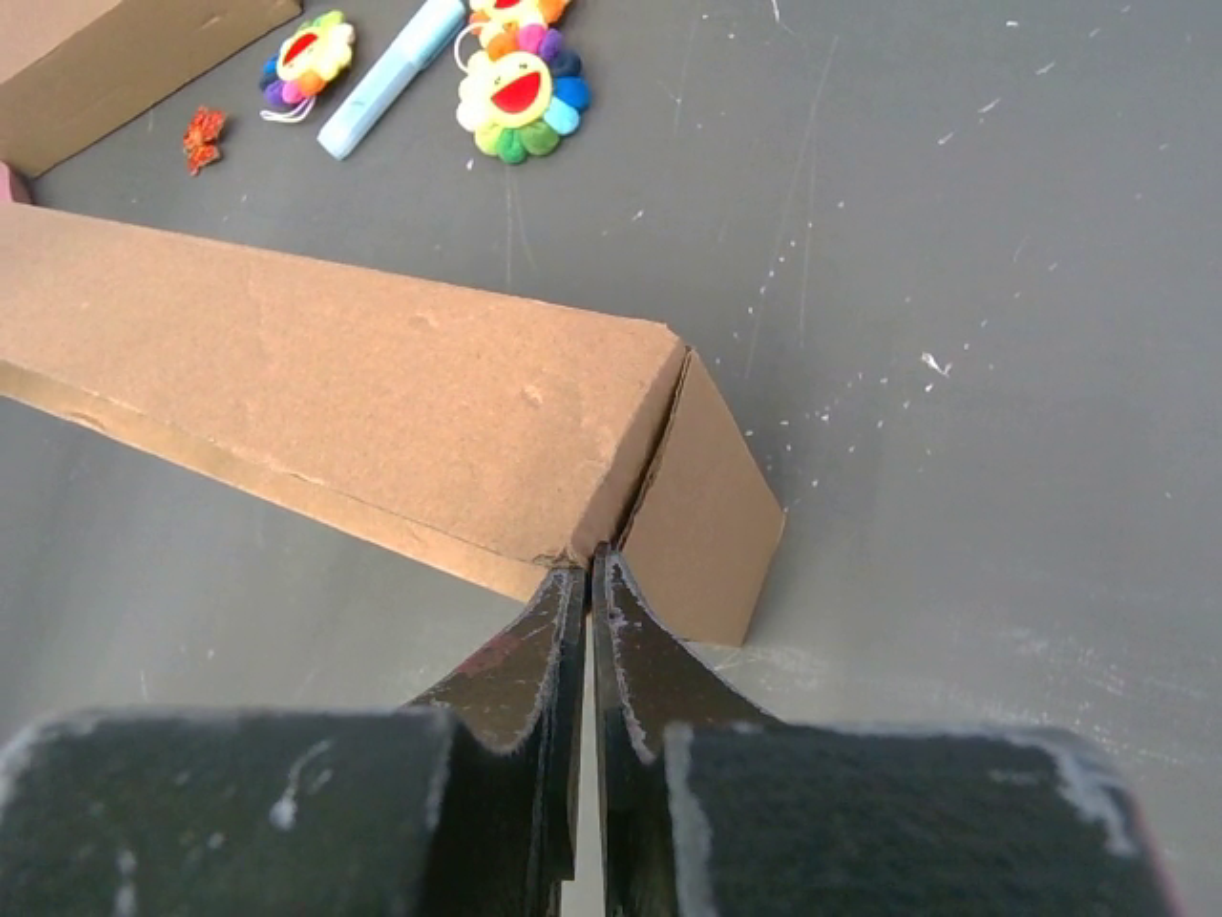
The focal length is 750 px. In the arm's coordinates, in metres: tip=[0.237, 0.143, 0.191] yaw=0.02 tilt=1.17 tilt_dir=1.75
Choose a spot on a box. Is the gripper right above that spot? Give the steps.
Box: pixel (485, 434)
Where the gripper would land: (704, 606)
Gap right in the image ≈ -0.026 m
Gap up in the image ≈ 0.031 m
Image right, in the arm's axes = (cos(yaw), sin(yaw)) = (cos(0.02), sin(0.02)) = (1.000, 0.020)
Image up, in the arm's axes = (-sin(yaw), cos(yaw)) = (-0.020, 1.000)
Move = gap right * image right + gap up * image up = -0.026 * (1.000, 0.020) + 0.031 * (-0.020, 1.000) = (-0.027, 0.030) m
New position = tip + move = (0.237, 0.143) + (-0.027, 0.030) = (0.210, 0.173) m
Length of the move = sqrt((-0.027)^2 + 0.030^2) = 0.040 m
Lined up (within 0.02 m)? 0.040 >= 0.02, so no
